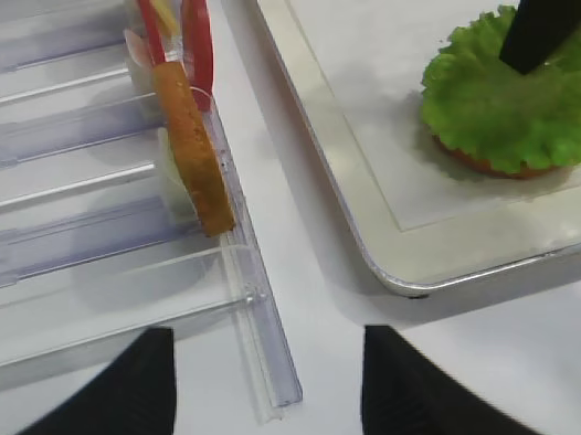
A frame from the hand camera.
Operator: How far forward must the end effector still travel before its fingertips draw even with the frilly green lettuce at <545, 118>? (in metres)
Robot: approx. 0.238 m
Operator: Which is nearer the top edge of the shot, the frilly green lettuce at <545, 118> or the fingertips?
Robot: the frilly green lettuce at <545, 118>
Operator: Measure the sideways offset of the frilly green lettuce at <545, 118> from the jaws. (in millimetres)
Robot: 175 mm right
